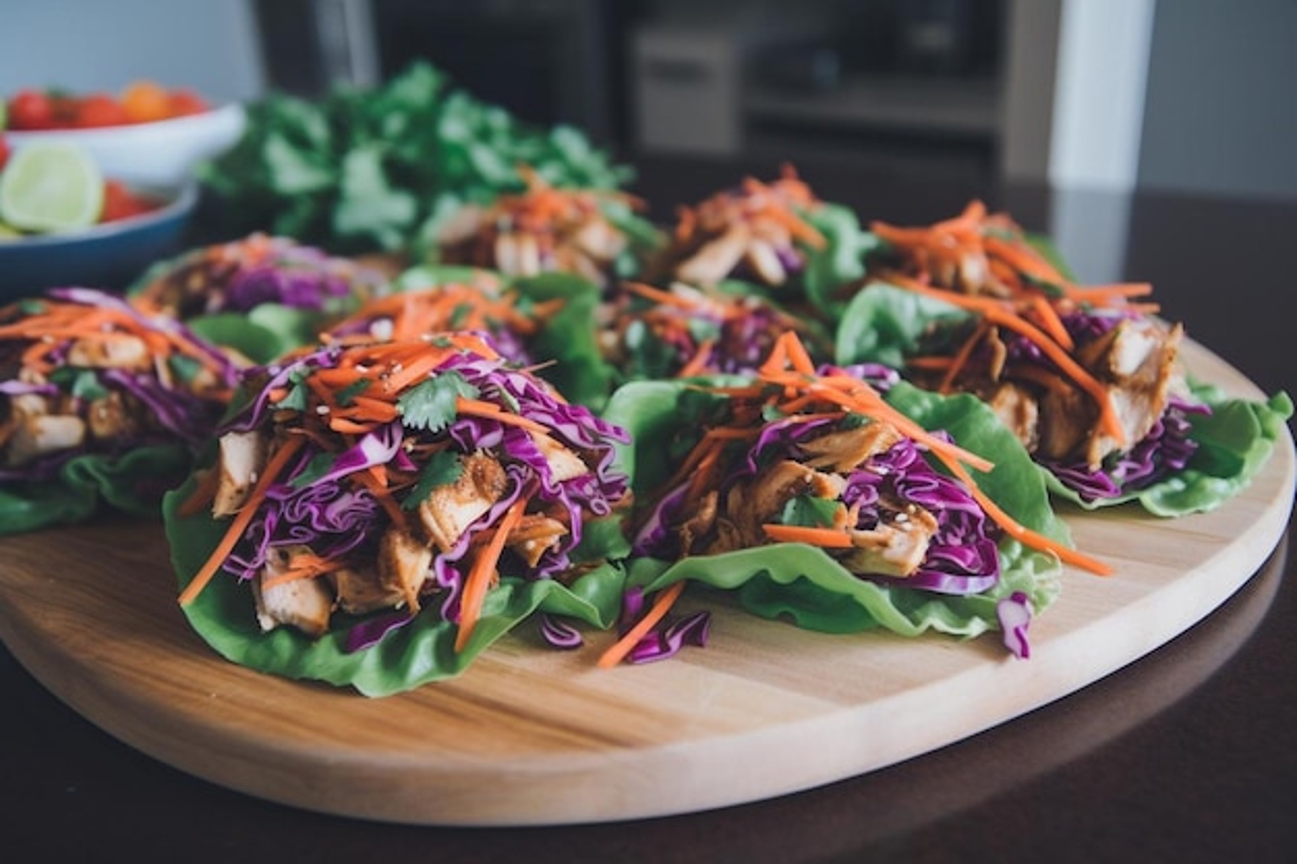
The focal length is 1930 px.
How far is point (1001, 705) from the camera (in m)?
0.466
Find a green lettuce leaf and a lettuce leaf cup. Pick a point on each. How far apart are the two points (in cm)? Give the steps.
Green lettuce leaf: pixel (398, 645), depth ≈ 48.2 cm
Lettuce leaf cup: pixel (838, 504), depth ≈ 49.4 cm
Offset across the image ≈ 11.6 cm
Depth offset = 49.4 - 48.2 = 1.2 cm
Distance = √(offset across the image² + depth offset²) = √(11.6² + 1.2²) = 11.7 cm
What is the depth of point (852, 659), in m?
0.474
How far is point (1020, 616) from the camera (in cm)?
47.5
